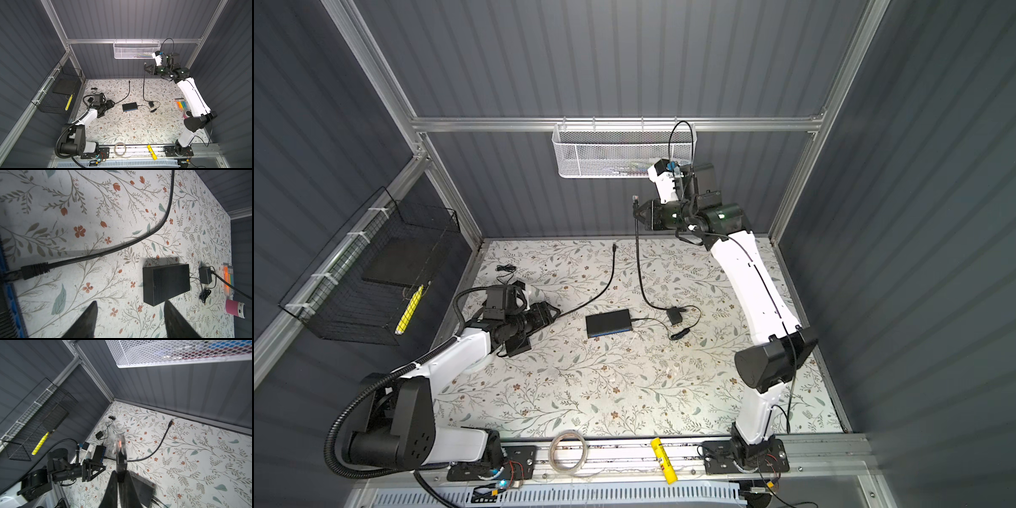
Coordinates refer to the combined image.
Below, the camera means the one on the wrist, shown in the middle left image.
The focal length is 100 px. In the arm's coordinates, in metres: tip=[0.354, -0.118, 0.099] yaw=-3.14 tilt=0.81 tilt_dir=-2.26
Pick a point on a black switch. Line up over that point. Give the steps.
Black switch: at (166, 282)
Where the gripper would land: (99, 288)
Gap right in the image ≈ 0.134 m
Gap up in the image ≈ -0.003 m
Image right, in the arm's axes = (cos(yaw), sin(yaw)) = (cos(-3.14), sin(-3.14)) = (-1.000, -0.002)
Image up, in the arm's axes = (-sin(yaw), cos(yaw)) = (0.002, -1.000)
Move = gap right * image right + gap up * image up = 0.134 * (-1.000, -0.002) + (-0.003) * (0.002, -1.000) = (-0.134, 0.003) m
New position = tip + move = (0.354, -0.118) + (-0.134, 0.003) = (0.220, -0.115) m
Distance to move = sqrt((-0.134)^2 + 0.003^2) = 0.134 m
Lined up to begin with (within 0.02 m)? 0.134 >= 0.02, so no
